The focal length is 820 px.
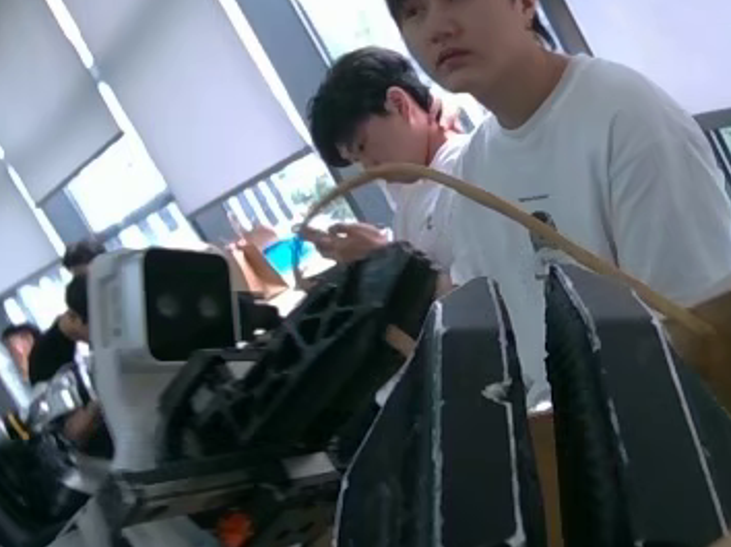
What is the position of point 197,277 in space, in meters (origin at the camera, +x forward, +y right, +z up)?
(0.277, -0.055, -0.001)

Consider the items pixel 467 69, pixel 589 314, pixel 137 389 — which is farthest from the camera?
pixel 467 69

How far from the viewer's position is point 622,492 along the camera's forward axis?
6.2 centimetres

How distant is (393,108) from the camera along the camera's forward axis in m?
1.152

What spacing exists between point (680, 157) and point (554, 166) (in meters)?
0.139

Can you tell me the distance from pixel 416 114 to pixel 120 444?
3.174 ft

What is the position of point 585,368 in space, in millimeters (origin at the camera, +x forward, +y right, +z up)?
(75, 21, -9)

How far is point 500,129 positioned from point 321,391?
77.5 centimetres

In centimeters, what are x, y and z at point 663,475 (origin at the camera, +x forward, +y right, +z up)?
(6.2, 2.3, -1.6)

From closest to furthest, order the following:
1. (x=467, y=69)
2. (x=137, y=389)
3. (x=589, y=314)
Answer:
(x=589, y=314) → (x=137, y=389) → (x=467, y=69)

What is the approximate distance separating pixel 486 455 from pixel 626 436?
12 millimetres

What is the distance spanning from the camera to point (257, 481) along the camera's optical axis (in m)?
0.227

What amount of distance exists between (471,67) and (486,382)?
883 millimetres

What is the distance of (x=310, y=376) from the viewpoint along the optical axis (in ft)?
0.685

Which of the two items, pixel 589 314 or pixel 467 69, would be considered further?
pixel 467 69

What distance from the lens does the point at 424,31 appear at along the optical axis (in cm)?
91.2

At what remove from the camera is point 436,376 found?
73mm

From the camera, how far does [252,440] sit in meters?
0.225

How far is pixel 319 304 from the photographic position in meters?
0.216

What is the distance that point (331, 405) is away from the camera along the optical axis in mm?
213

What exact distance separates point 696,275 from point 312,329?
73.6 cm

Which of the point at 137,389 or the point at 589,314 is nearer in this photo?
the point at 589,314
